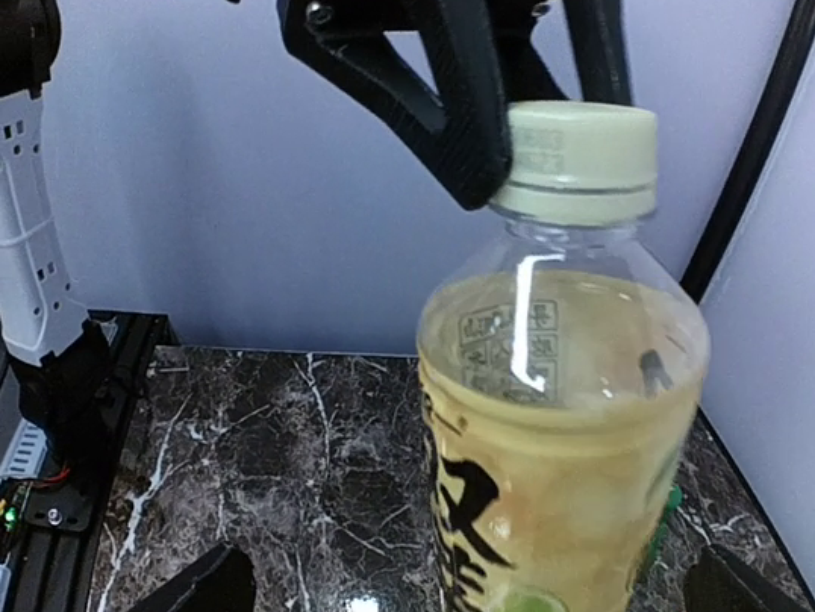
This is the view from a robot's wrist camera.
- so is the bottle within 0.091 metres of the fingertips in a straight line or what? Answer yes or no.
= yes
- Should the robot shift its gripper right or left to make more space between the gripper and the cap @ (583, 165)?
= left
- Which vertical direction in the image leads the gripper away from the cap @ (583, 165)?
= down
